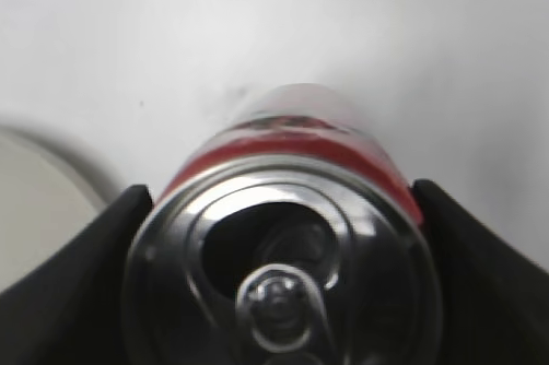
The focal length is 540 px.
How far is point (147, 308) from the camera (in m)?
0.091
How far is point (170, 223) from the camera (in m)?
0.092
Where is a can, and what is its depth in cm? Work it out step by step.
Location: (281, 277)
Endpoints: (135, 241), (423, 241)
Span in pixels = 423 - 135 = 288 px
True span ~ 4.9 cm
Distance = focal length * true span / span in pixels = 540 * 4.9 / 288 = 9.2 cm
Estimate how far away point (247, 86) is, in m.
0.303
